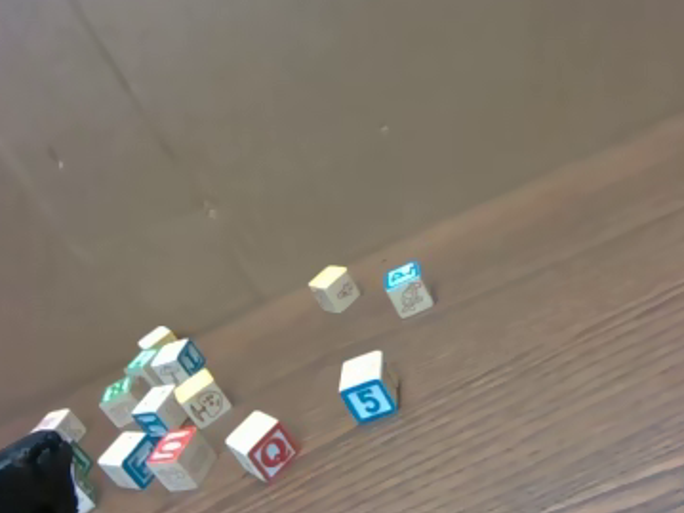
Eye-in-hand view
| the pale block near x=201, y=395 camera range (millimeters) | 487 |
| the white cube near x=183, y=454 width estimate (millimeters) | 40 |
